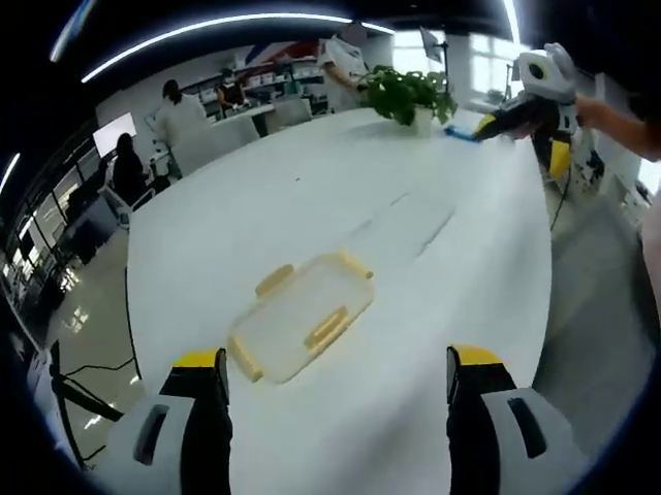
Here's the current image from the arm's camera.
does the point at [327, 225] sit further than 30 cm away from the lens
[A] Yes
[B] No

[A]

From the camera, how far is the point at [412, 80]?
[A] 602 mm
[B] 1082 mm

[A]

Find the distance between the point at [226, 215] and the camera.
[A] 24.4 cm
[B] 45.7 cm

[B]

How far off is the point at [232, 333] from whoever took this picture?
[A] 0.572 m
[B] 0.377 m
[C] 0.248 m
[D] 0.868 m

[C]

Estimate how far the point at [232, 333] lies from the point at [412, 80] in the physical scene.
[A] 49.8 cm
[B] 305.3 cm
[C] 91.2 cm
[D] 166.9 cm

[C]

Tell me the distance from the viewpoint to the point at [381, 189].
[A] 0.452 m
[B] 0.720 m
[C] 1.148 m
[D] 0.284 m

[A]

